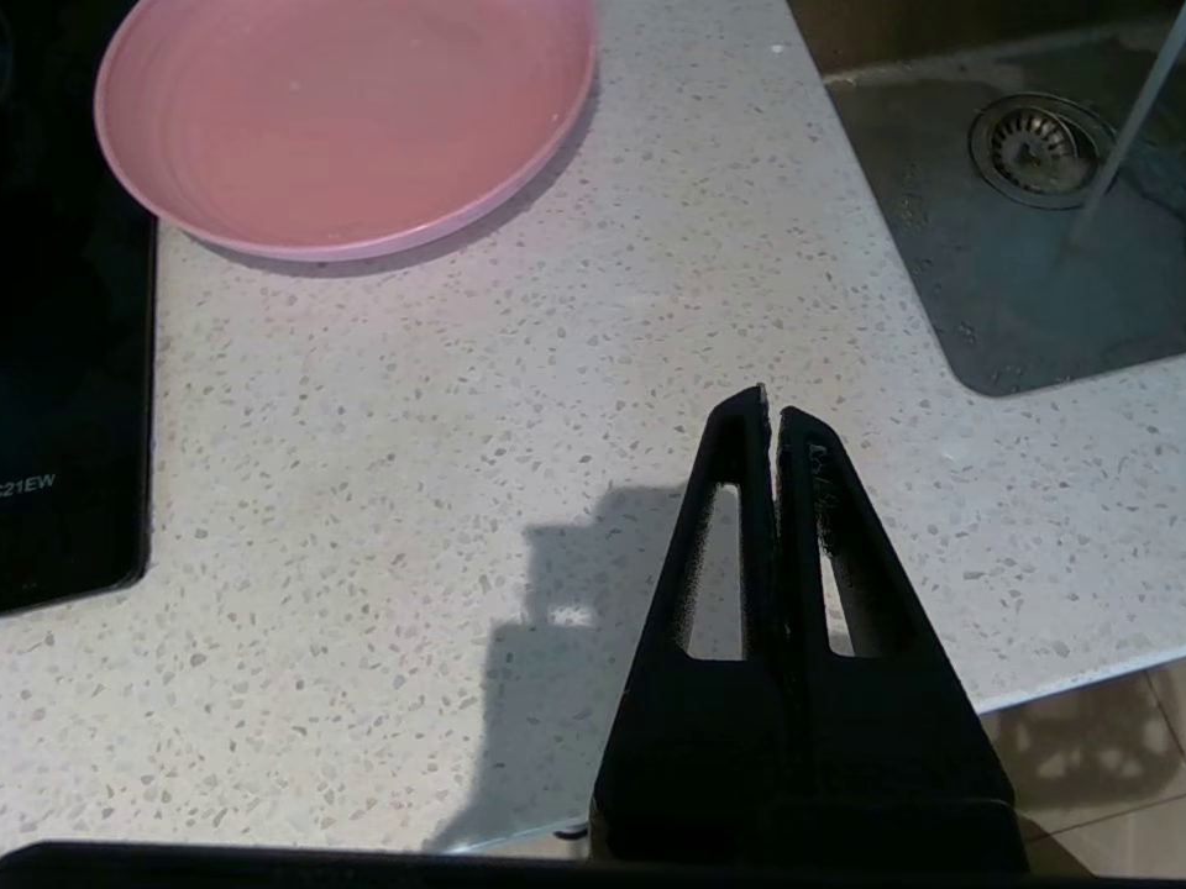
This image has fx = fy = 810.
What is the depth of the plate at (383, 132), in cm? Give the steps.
True size ≈ 18.0 cm
Endpoints: (95, 132), (570, 132)
Size in pixels = 570 − 95 = 475 px
Distance = focal length × true size ÷ size in pixels = 810 × 18.0 ÷ 475 = 30.7 cm
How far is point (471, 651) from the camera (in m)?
0.24
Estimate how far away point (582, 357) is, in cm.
28.8
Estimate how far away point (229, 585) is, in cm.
25.3
